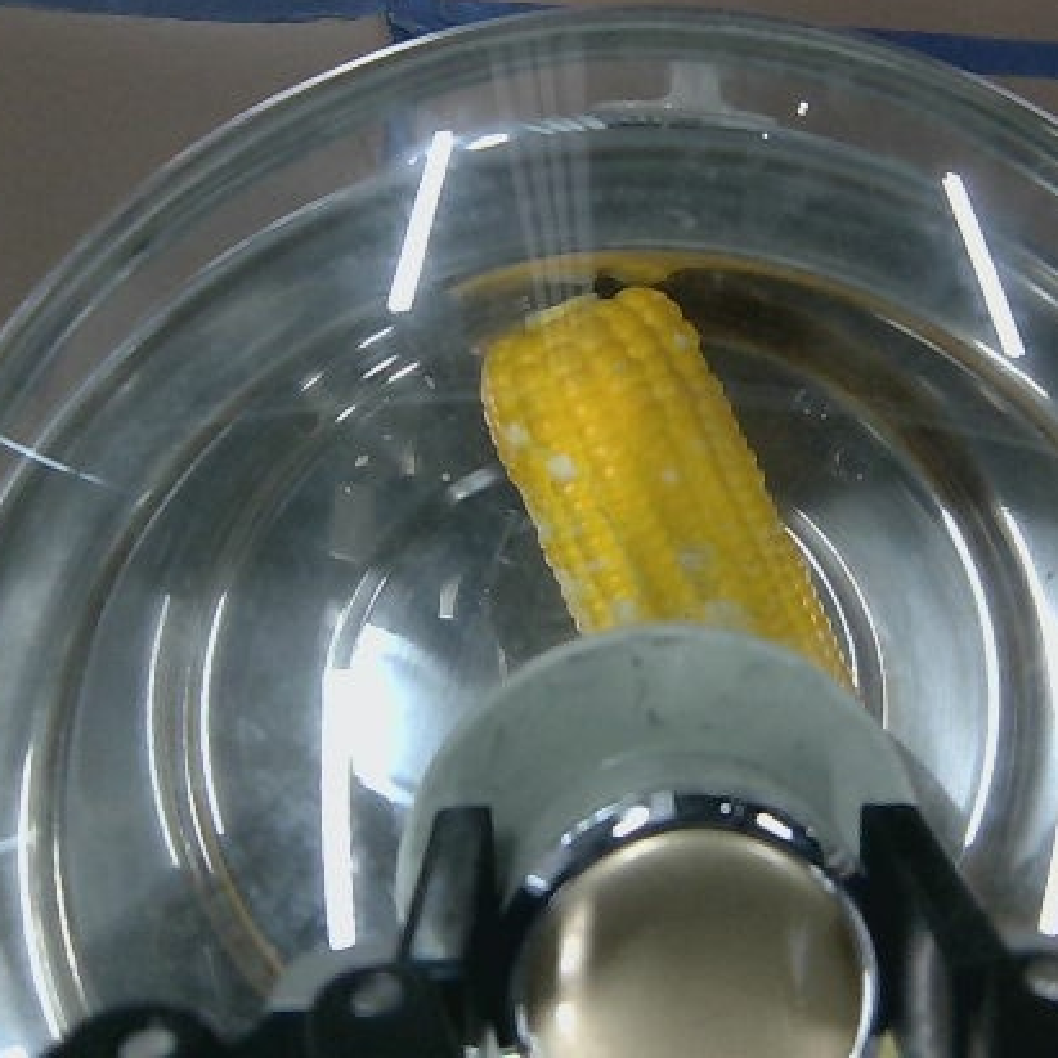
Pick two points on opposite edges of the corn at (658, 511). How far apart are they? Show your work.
Physical size ≈ 4.7 cm
Endpoints: (549, 563), (759, 465)
Size in pixels = sqrt((759 - 549)^2 + (563 - 465)^2) = 232 px
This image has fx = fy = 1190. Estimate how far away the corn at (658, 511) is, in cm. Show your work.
Distance from the camera = focal length * physical size / size in pixels = 1190 * 4.7 / 232 = 24.1 cm
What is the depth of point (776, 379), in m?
0.262
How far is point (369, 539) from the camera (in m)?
0.275
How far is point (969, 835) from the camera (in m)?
0.271
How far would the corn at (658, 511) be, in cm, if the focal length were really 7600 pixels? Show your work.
Distance from the camera = focal length * physical size / size in pixels = 7600 * 4.7 / 232 = 154.0 cm
